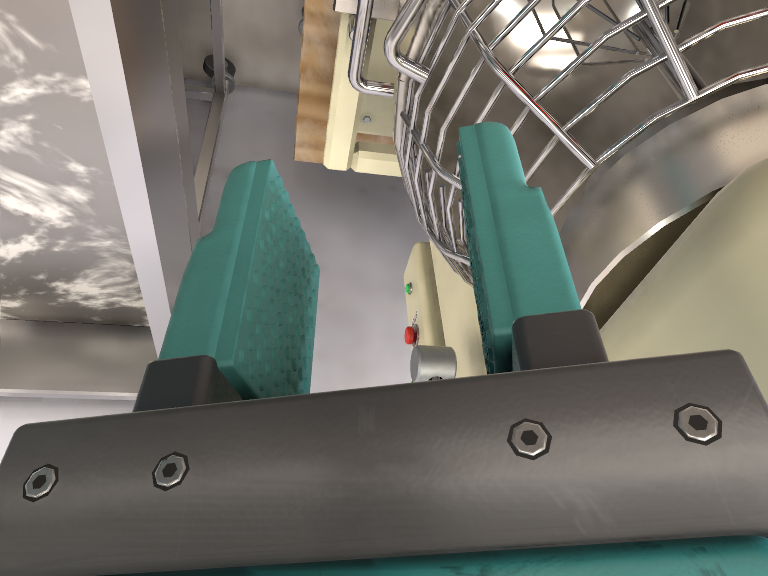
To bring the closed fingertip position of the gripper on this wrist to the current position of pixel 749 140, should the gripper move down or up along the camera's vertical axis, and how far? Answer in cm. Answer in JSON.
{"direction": "up", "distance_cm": 4.9}

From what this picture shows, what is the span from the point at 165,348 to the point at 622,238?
252 millimetres

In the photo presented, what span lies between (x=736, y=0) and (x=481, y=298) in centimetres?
68.5

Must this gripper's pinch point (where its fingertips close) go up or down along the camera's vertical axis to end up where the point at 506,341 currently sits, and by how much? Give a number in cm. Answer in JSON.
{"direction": "down", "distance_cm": 2.7}

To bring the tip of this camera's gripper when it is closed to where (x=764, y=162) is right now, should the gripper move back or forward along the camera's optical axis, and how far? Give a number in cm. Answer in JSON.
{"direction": "forward", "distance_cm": 8.7}

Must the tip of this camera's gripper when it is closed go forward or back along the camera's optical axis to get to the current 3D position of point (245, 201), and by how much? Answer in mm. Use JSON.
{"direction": "back", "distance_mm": 21}

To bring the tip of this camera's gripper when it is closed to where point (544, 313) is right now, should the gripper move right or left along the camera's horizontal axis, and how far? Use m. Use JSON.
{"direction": "right", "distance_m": 0.024}

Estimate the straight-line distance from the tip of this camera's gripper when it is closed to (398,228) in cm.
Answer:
120.5

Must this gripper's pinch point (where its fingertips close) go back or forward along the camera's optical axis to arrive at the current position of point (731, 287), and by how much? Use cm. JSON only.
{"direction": "forward", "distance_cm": 7.2}

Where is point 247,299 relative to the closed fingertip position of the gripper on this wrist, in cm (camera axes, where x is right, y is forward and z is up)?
(-2.3, -3.6, -2.1)

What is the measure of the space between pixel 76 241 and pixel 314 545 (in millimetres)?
887

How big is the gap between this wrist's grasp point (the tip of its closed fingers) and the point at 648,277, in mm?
185

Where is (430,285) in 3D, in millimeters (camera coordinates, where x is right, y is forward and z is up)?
(62, 729, 3)

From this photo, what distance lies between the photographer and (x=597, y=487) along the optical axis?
0.187 feet

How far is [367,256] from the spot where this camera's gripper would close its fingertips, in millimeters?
1124

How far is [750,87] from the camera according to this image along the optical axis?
0.308m

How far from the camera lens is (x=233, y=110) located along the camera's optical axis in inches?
59.03

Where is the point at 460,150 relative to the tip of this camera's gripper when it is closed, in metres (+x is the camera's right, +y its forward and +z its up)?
(0.017, -0.017, 0.009)

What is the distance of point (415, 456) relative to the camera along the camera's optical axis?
63 mm

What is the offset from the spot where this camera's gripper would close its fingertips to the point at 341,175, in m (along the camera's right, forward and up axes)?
(-0.108, 1.282, 0.270)
